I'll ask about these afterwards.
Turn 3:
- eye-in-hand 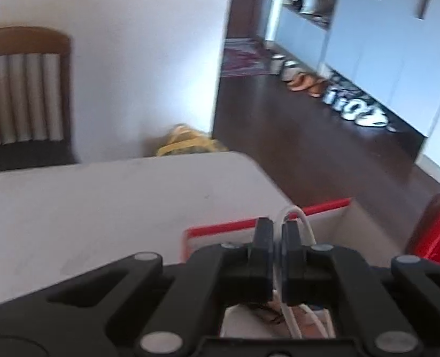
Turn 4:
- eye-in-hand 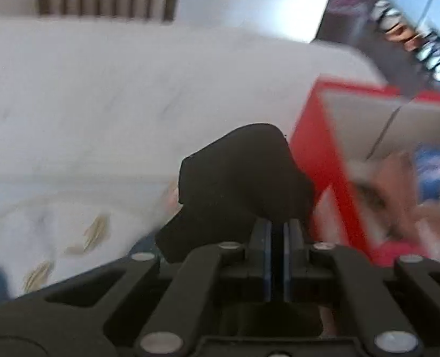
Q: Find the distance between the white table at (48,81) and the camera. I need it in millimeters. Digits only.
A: 449
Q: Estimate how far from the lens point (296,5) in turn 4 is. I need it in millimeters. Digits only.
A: 1284
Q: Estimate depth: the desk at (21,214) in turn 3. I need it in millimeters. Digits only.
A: 505
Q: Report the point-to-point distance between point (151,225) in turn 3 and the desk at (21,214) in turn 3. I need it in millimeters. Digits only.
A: 187
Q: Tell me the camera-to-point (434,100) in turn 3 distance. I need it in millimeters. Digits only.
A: 1838
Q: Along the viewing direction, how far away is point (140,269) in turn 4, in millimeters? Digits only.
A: 90
